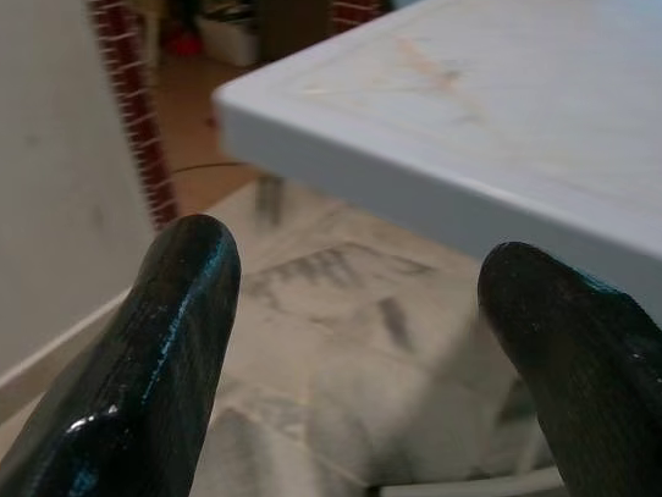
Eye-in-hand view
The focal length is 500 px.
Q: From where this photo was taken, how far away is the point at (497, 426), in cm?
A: 89.6 cm or so.
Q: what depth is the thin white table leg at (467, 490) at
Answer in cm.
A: Depth: 76.9 cm.
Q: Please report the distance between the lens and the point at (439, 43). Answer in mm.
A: I'd estimate 397 mm.
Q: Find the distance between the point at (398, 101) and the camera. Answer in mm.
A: Approximately 308 mm.
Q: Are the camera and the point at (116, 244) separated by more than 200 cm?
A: no
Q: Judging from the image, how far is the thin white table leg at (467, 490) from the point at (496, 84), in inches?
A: Looks like 26.0 in.
